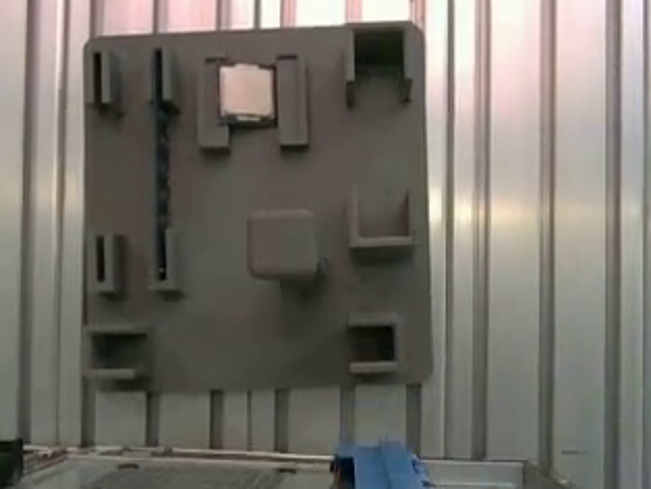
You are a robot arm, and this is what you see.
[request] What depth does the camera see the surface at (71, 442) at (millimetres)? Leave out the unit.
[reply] 497
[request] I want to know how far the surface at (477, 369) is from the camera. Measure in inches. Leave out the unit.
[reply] 19
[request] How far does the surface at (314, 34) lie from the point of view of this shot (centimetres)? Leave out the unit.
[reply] 52
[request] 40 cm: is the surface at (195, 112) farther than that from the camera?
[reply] Yes
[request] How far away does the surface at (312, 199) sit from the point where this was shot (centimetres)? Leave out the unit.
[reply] 50
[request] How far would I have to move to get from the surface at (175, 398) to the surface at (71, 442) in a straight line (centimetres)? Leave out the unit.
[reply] 7
